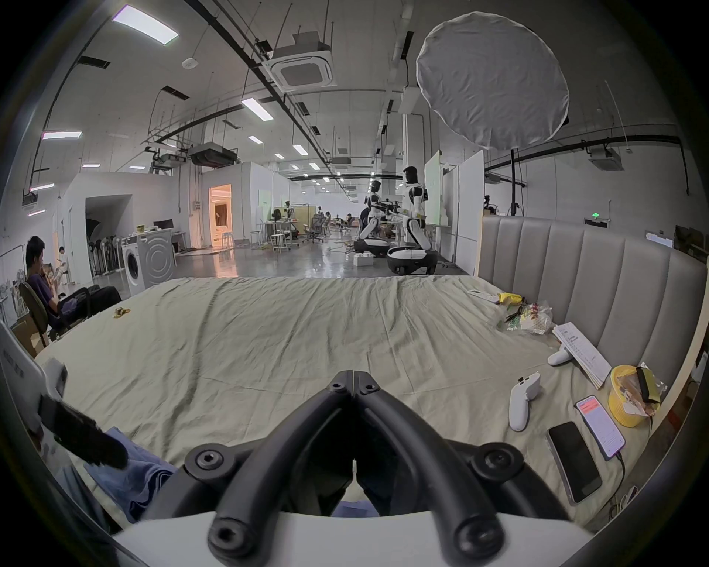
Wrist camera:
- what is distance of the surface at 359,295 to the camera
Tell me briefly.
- Seen from the camera, the surface at 359,295 lies at a depth of 811 mm.
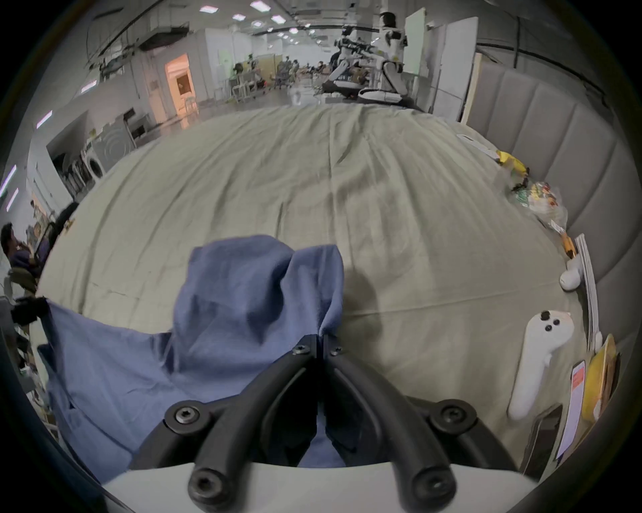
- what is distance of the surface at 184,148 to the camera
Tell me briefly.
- Seen from the camera, the surface at 184,148 lies at a depth of 396 mm.
